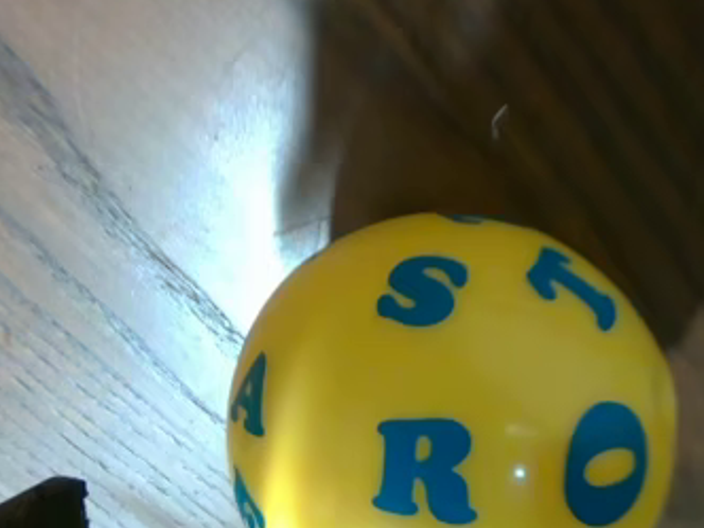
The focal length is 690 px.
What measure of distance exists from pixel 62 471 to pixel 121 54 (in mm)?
106

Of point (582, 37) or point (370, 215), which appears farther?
point (370, 215)

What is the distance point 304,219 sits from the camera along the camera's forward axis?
132 mm

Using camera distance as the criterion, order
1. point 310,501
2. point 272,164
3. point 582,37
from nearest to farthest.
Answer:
point 310,501
point 582,37
point 272,164

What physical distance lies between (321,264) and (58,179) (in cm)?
6.9

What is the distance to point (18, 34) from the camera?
127 millimetres

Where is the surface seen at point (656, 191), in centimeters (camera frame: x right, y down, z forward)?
(5.3, -1.3, 11.6)

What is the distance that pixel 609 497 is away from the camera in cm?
7.8

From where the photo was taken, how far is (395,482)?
75 millimetres

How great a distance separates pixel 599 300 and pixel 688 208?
4.2cm

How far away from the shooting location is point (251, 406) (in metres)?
0.090

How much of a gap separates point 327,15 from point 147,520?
13.1 centimetres

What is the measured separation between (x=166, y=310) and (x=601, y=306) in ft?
0.304

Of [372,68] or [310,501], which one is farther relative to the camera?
[372,68]

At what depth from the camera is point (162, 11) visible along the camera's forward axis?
0.394 feet

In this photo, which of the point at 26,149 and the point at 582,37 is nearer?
the point at 582,37

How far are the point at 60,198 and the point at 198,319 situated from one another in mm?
36

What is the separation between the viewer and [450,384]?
0.251ft

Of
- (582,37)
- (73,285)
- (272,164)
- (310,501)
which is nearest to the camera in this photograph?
(310,501)

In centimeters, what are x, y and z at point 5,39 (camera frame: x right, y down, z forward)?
(-6.1, -4.0, 12.8)

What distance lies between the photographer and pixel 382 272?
0.088 metres

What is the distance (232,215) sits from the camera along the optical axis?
0.134m

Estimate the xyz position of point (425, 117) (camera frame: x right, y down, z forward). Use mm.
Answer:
(13, -25, 119)
